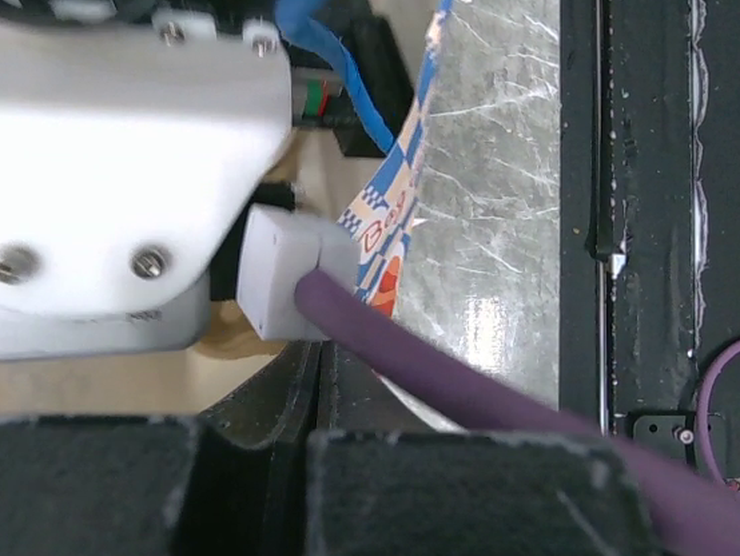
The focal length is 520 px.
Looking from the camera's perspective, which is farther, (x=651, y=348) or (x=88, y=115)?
(x=651, y=348)

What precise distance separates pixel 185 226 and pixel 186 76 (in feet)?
0.10

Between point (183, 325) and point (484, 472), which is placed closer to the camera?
point (484, 472)

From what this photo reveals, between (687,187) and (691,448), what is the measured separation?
0.647 ft

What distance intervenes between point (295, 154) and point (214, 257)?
10.95 inches

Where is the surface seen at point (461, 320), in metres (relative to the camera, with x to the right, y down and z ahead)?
(0.070, 0.032, 0.405)

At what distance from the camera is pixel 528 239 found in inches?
15.98

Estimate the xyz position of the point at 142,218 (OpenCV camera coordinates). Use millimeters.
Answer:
(-37, -10, 84)

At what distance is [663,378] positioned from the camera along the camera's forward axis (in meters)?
0.41

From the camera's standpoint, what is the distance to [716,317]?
406mm

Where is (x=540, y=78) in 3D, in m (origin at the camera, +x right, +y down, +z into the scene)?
(0.131, -0.154, 0.404)

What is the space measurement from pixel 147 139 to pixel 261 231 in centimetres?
2.4

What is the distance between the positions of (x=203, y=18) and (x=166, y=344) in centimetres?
7.5

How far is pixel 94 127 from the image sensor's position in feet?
0.25

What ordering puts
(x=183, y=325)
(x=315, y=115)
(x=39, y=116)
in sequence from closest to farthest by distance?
1. (x=39, y=116)
2. (x=183, y=325)
3. (x=315, y=115)

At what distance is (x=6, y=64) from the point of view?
82 mm

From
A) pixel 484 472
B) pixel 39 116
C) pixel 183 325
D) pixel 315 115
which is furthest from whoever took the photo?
pixel 315 115

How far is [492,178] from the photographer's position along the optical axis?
40.4cm

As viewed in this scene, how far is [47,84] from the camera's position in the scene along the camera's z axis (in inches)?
3.12

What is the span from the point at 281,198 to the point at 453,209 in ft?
1.03

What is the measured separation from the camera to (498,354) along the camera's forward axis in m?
0.41

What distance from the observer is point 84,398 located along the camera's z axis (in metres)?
0.38
